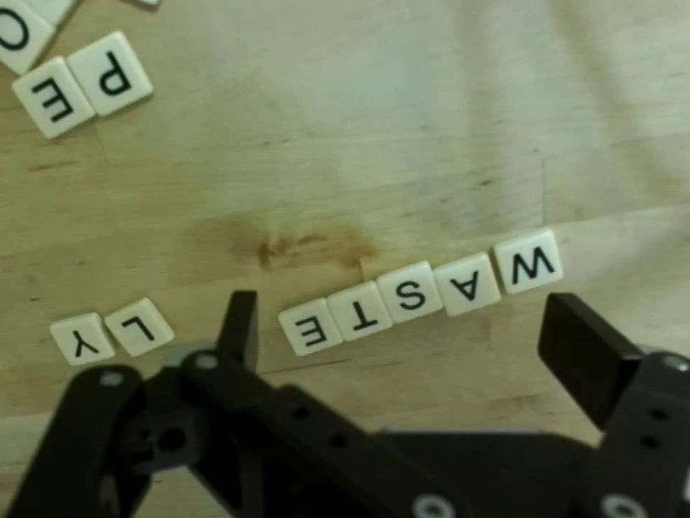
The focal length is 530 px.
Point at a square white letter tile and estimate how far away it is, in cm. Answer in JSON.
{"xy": [406, 284], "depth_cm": 18.2}
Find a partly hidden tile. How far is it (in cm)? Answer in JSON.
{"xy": [467, 282], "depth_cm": 18.0}
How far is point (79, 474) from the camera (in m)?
0.08
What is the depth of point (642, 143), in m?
0.16
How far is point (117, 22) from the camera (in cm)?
15.2
